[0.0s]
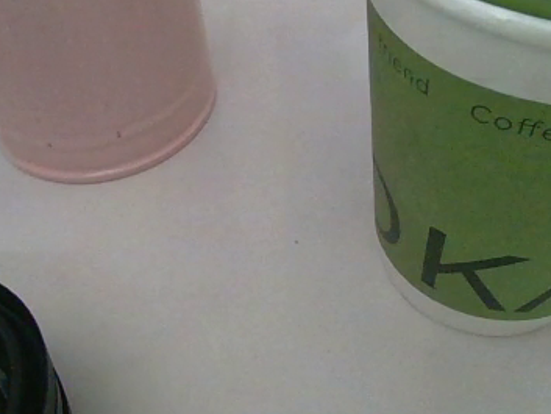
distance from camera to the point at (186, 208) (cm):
21.2
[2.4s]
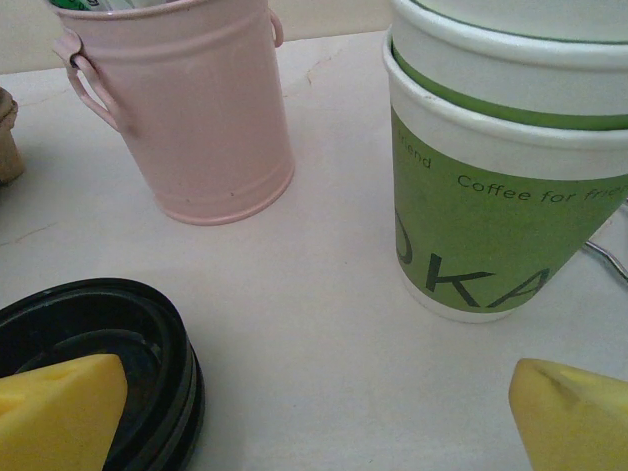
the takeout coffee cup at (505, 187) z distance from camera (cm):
10.2
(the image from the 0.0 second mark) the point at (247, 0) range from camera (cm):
29.3
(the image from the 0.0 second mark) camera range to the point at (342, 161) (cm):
22.3
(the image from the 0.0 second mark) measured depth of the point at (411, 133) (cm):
12.9
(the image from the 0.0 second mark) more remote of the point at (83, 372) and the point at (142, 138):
point at (142, 138)
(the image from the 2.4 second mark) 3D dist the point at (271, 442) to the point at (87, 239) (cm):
15.9
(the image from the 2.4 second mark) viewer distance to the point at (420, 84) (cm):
9.9
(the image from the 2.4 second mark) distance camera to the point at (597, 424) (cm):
6.8
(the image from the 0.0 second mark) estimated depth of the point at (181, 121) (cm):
22.4
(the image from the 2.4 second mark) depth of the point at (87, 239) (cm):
22.6
